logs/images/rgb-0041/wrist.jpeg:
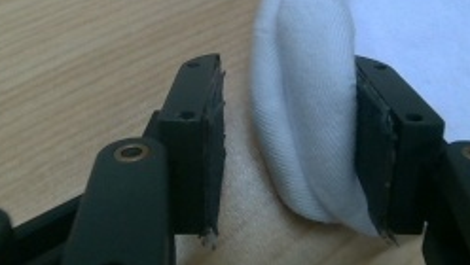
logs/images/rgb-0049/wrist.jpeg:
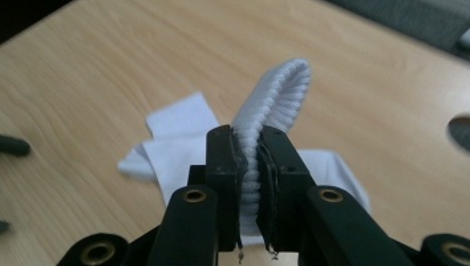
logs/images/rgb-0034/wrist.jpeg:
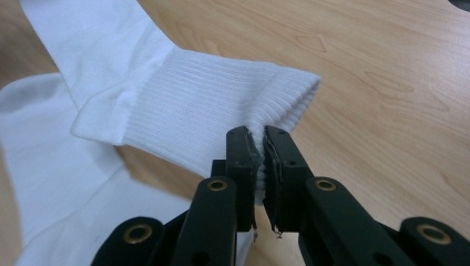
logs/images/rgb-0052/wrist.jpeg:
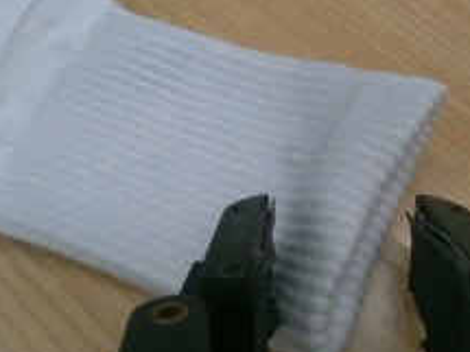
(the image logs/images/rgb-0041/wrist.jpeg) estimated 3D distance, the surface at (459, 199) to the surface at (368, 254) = 4.3 cm
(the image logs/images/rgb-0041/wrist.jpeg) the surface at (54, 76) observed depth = 12.1 cm
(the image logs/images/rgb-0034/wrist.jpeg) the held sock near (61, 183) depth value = 18.8 cm
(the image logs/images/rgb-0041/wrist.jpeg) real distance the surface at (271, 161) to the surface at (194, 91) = 2.6 cm
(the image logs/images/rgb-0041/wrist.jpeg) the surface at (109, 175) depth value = 7.0 cm
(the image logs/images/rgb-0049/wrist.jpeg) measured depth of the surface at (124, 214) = 27.2 cm
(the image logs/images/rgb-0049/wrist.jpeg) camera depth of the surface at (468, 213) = 25.6 cm
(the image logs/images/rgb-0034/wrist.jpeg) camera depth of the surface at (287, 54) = 21.6 cm
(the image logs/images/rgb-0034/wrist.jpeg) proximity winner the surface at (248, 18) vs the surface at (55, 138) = The surface at (55, 138)
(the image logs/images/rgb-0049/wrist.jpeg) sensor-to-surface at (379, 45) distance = 36.2 cm
